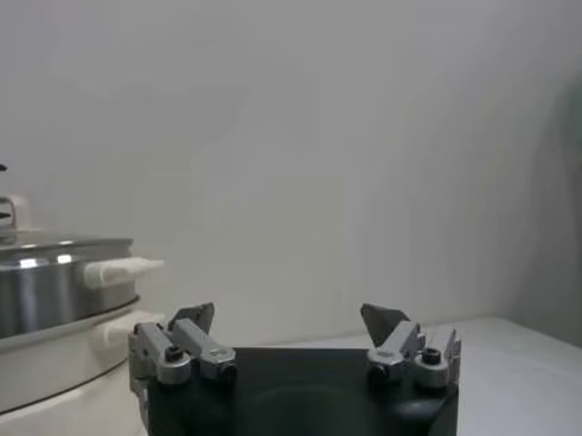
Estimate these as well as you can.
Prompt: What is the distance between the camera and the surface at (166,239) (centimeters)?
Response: 70.4 centimeters

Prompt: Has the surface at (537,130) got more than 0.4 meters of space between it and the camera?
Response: yes

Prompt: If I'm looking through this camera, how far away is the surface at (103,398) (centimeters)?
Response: 34.9 centimeters

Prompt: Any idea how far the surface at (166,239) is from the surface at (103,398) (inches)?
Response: 15.0 inches

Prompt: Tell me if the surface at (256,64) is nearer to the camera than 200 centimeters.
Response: yes

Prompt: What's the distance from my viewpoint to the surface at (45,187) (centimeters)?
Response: 68.7 centimeters

